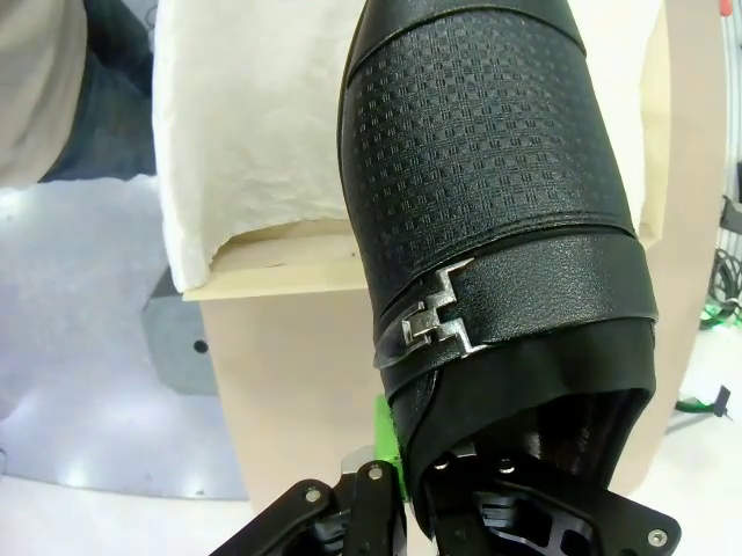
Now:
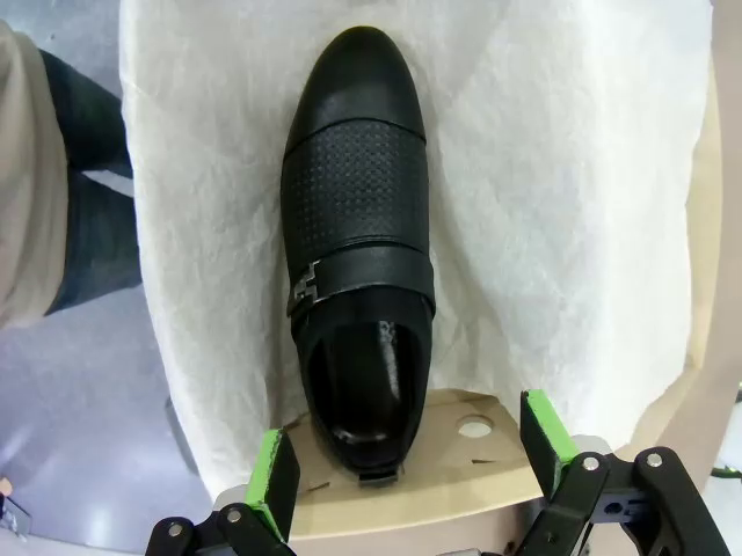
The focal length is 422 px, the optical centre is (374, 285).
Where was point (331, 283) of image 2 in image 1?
moved
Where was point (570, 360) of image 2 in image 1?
hidden
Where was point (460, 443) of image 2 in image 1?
hidden
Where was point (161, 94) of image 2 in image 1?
out of view
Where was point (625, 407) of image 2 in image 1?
hidden
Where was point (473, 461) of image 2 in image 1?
hidden
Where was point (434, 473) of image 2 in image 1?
hidden
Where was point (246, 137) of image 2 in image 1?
out of view
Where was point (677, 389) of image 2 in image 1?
hidden
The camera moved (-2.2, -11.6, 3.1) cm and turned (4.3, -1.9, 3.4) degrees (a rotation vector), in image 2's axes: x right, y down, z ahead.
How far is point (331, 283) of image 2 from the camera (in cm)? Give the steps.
In image 1: it moved, so can't triangulate
Depth by eye ≈ 20.3 cm
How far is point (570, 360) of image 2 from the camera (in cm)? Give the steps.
In image 1: hidden, so can't triangulate
Depth by eye ≈ 20.1 cm
